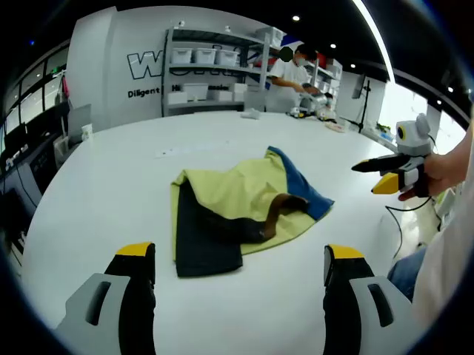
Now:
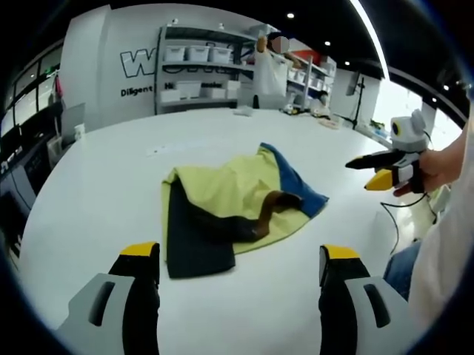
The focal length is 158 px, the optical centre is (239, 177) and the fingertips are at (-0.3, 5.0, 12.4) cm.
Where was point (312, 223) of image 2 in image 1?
[317, 226]
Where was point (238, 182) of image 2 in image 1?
[245, 185]
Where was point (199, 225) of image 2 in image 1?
[208, 226]
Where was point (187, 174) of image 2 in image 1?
[196, 176]
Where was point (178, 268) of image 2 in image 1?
[186, 268]
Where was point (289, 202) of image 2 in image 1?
[296, 205]
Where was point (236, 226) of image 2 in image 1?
[244, 228]
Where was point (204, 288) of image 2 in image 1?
[211, 286]
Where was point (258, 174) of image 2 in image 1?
[266, 177]
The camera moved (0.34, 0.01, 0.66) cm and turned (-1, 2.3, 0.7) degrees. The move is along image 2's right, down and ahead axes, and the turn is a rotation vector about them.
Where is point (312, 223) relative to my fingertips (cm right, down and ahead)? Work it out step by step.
Same point in image 1: (317, 226)
Lens distortion: too large to triangulate
Depth ≈ 25.1 cm
Right of the camera ≈ 12.9 cm
Down from the camera ≈ 8.3 cm
Offset = (right, down, depth) − fingertips = (12.9, 8.3, 25.1) − (-0.3, 5.0, 12.4) = (13.2, 3.3, 12.7) cm
Between the fingers? no
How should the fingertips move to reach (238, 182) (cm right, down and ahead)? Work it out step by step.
Same point in image 1: (245, 185)
Lens distortion: small
Corrected for the turn = (245, 185) rotated by (1, -2.3, -0.7) degrees = (239, 182)
Disparity in x = 239 − 238 = 1 px, too small to triangulate
Depth ≈ 27.9 cm
Right of the camera = (x − centre x) × depth / focal length = (238 − 239) × 27.9 / 158 = -0.2 cm
Down from the camera = (y − centre y) × depth / focal length = (182 − 177) × 27.9 / 158 = 0.9 cm
Offset = (right, down, depth) − fingertips = (-0.2, 0.9, 27.9) − (-0.3, 5.0, 12.4) = (0.1, -4.1, 15.5) cm
Between the fingers? no
